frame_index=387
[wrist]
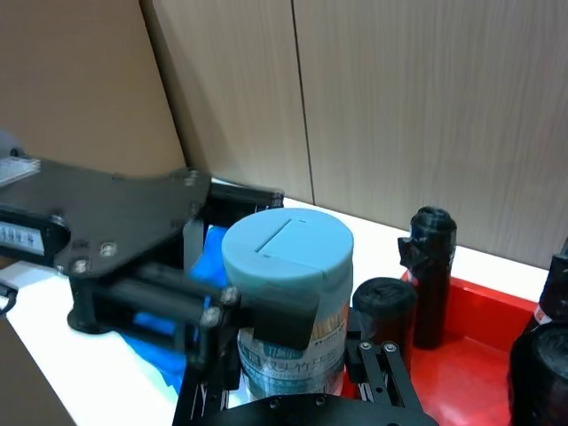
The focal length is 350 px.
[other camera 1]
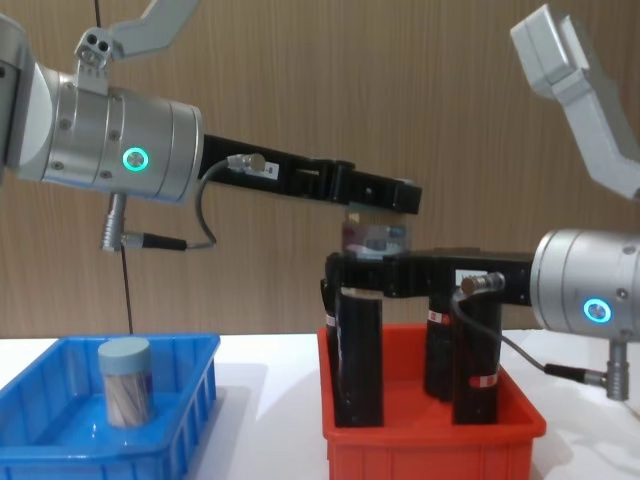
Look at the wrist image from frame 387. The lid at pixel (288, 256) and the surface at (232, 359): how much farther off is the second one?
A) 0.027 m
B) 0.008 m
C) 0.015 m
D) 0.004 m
A
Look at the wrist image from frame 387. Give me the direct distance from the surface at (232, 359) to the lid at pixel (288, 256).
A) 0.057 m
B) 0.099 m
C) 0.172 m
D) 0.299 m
A
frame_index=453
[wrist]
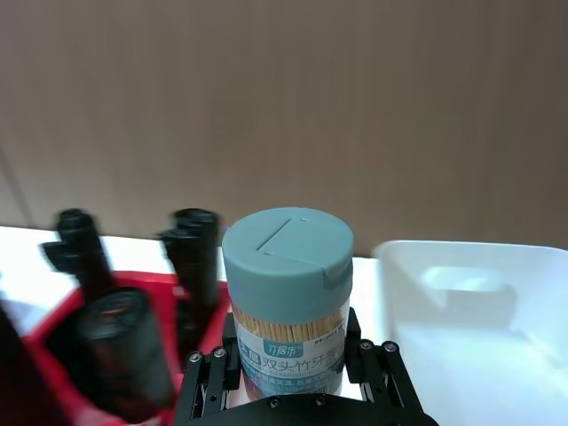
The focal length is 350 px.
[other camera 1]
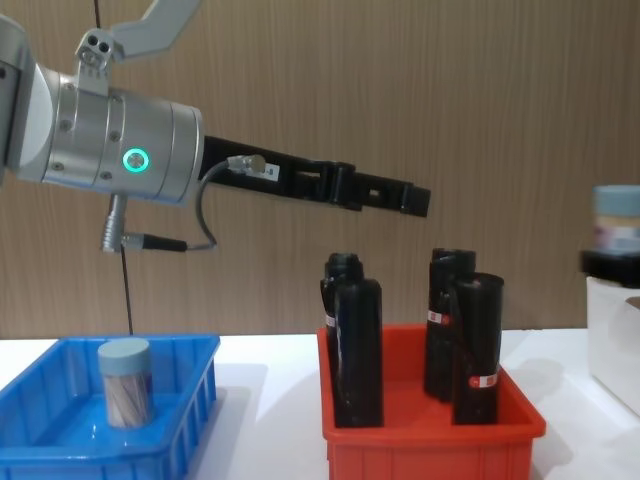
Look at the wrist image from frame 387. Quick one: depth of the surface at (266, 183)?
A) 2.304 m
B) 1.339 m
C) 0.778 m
C
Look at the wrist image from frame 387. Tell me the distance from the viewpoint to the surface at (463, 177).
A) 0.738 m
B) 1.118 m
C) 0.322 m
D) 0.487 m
D
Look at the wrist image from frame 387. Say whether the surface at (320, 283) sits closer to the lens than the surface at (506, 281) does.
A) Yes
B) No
A
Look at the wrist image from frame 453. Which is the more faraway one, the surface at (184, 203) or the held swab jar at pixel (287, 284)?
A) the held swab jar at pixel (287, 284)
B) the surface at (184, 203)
B
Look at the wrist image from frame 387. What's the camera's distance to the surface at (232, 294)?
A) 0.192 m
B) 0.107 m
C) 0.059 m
B
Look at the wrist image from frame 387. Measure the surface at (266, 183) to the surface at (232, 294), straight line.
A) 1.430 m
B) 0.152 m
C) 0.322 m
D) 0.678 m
D
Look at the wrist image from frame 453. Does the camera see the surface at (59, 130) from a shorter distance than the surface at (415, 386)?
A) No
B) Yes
A
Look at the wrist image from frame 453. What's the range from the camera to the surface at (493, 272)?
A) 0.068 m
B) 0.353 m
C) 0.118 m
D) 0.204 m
B
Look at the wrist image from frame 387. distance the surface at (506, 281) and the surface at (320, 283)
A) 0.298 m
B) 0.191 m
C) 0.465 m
C
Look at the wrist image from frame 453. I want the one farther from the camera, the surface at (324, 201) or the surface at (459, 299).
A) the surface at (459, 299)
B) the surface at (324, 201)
B
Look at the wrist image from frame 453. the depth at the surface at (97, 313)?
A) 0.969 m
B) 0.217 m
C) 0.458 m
B
